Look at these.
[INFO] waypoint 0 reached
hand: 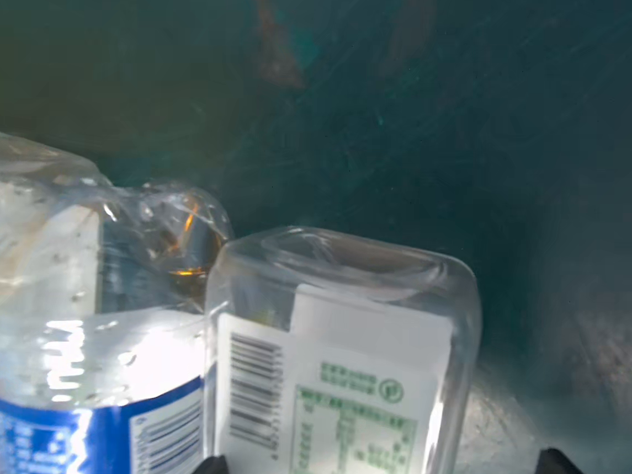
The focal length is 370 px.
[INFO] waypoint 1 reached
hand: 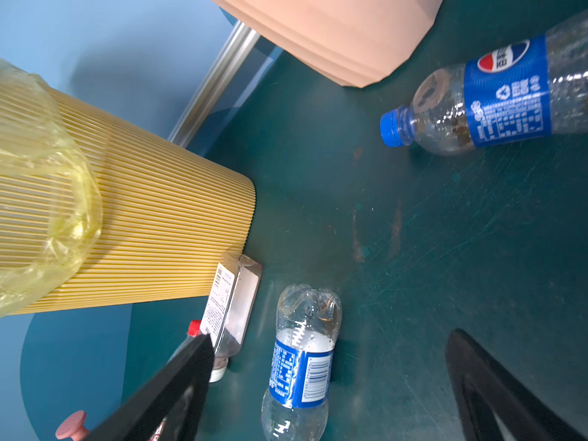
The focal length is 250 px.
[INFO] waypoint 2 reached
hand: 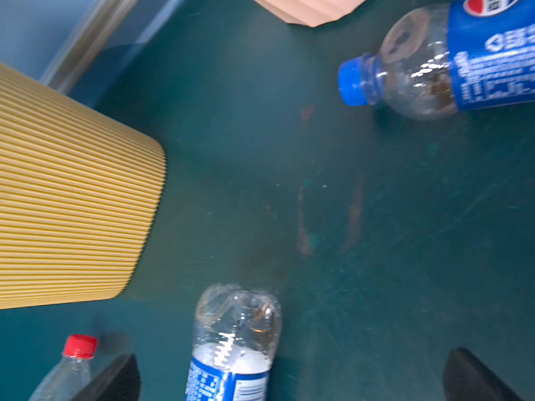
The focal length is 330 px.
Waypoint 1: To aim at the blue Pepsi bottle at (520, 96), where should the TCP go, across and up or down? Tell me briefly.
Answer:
Approximately 0.117 m right and 0.074 m up.
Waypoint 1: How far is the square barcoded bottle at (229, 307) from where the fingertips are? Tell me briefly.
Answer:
The gap is 0.274 m.
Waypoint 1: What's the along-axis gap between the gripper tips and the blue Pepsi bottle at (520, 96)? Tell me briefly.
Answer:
The blue Pepsi bottle at (520, 96): 0.091 m.
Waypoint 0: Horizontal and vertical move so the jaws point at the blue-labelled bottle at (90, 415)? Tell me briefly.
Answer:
0.065 m left and 0.018 m up, then it's aligned.
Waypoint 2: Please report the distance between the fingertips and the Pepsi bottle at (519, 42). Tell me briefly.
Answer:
Looks like 0.167 m.
